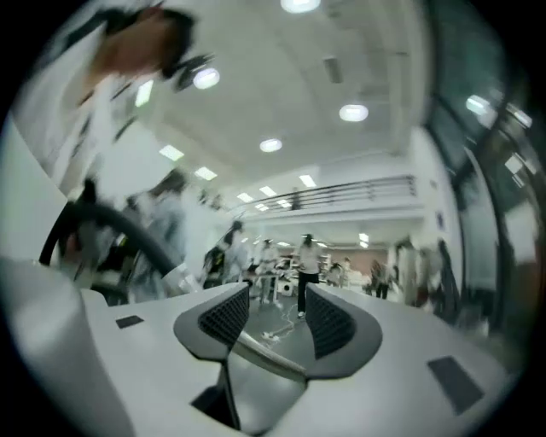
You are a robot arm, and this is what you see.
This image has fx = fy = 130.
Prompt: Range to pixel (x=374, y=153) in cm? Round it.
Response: 357 cm

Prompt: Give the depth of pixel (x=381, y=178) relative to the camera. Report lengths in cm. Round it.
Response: 316 cm

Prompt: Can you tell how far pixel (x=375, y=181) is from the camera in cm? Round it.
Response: 328 cm

